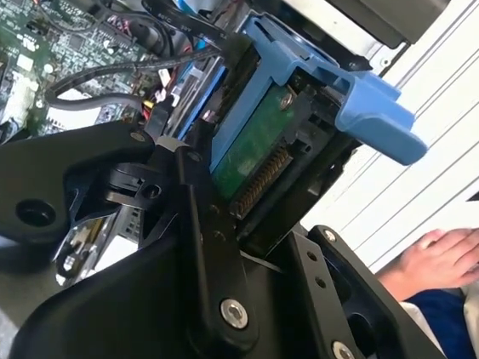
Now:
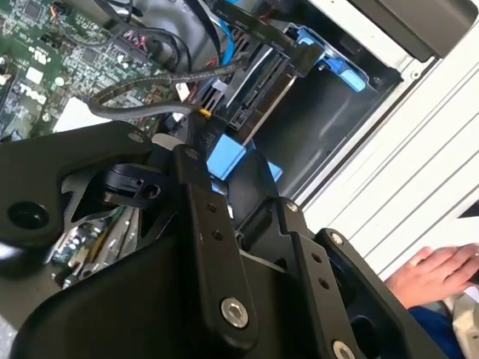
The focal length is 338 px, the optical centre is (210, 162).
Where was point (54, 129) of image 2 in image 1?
[48, 116]
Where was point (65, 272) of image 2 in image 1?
[68, 251]
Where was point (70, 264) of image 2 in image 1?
[72, 243]
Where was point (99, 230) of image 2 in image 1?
hidden
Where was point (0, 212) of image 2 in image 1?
on the gripper
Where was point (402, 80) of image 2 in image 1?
[370, 68]
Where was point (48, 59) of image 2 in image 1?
[36, 46]
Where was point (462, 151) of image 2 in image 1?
[471, 133]
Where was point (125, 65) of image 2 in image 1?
[110, 51]
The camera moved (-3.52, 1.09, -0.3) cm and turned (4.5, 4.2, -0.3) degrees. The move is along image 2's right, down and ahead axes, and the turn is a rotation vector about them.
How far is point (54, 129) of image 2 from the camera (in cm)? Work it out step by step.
In image 1: (48, 116)
Lens distortion: small
Without the rotation = (48, 116) rotated by (-4.5, -4.2, 0.3) degrees = (18, 141)
Disparity in x = 18 − 54 = -36 px
Pixels from centre = 18 − 210 = -192 px
Depth = (focal length × move right − pixels from centre × move ahead) ÷ disparity = (338 × (-3.52) − (-192) × (-0.3)) ÷ (-36) = (-1189.76 − 57.6) ÷ (-36) = -1247.36 ÷ (-36) = 34.6 cm
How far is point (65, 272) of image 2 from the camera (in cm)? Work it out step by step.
In image 1: (68, 251)
Lens distortion: small
Without the rotation = (68, 251) rotated by (-4.5, -4.2, 0.3) degrees = (33, 283)
Disparity in x = 33 − 65 = -32 px
Pixels from centre = 33 − 210 = -177 px
Depth = (focal length × move right − pixels from centre × move ahead) ÷ disparity = (338 × (-3.52) − (-177) × (-0.3)) ÷ (-32) = (-1189.76 − 53.1) ÷ (-32) = -1242.86 ÷ (-32) = 38.8 cm
